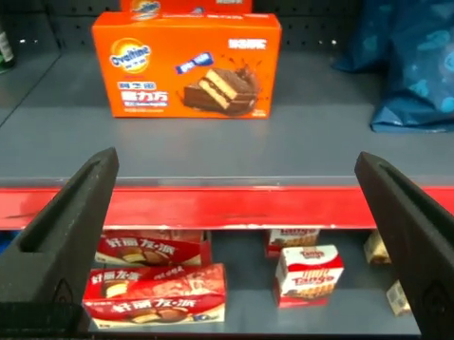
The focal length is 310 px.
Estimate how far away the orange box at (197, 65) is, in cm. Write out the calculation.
Actual size ≈ 19.0 cm
Opposite edges: (99, 64), (276, 66)
Apparent size = √((276 − 99)² + (66 − 64)²) = 177 px
Distance = focal length × actual size / apparent size = 310 × 19.0 / 177 = 33.3 cm
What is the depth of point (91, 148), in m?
0.331
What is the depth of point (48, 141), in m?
0.336
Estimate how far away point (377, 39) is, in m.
0.409
